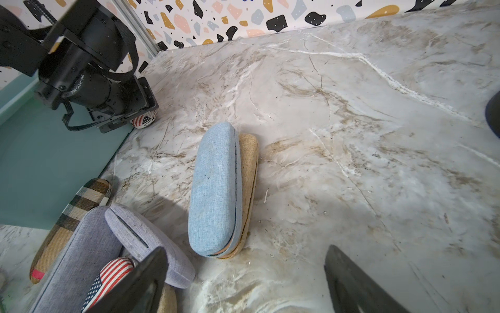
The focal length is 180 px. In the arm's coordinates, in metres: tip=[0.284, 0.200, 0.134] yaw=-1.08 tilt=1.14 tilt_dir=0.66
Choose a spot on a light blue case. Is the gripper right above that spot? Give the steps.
Light blue case: at (214, 221)
Spot straight below the gripper: (285, 276)
Error right in the image ≈ -0.052 m
Error up in the image ≈ 0.039 m
Image right, in the arm's axes = (cos(yaw), sin(yaw)) = (cos(-1.08), sin(-1.08)) = (0.471, -0.882)
Image up, in the arm's axes = (-sin(yaw), cos(yaw)) = (0.882, 0.471)
Move = error right × image right + error up × image up = -0.052 × (0.471, -0.882) + 0.039 × (0.882, 0.471) = (0.010, 0.064) m
New position = tip + move = (0.284, 0.200) + (0.010, 0.064) = (0.294, 0.264) m
Length of the move = √(0.010² + 0.064²) = 0.065 m
Lined up (within 0.02 m)? 0.065 ≥ 0.02, so no
